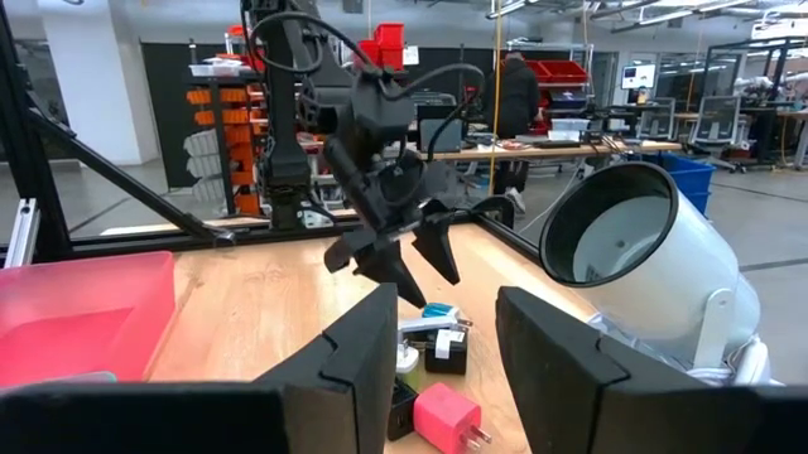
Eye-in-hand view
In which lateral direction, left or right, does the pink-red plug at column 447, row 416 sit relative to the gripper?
Looks like right.
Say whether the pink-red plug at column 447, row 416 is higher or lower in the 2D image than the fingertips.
In the 2D image, the pink-red plug at column 447, row 416 appears lower than the fingertips.
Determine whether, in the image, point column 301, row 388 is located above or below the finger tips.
Point column 301, row 388 appears below the finger tips in the image.
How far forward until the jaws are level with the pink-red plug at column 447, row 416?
Approximately 123 millimeters.
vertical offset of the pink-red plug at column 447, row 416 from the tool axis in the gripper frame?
Move 165 millimeters down.
